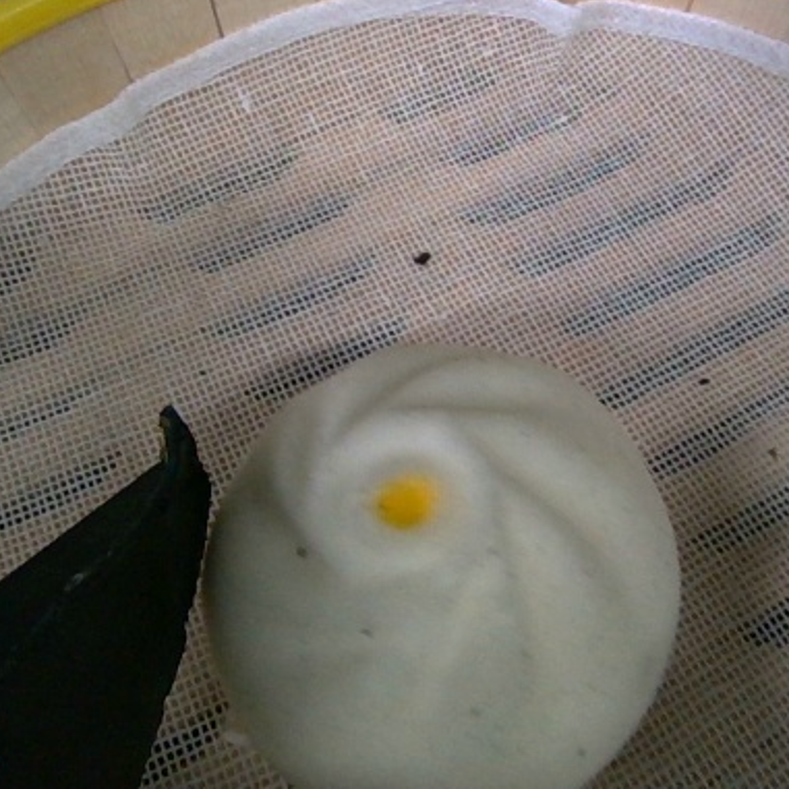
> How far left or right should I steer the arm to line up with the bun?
Left: 1.2 cm
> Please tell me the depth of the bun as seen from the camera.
8.3 cm
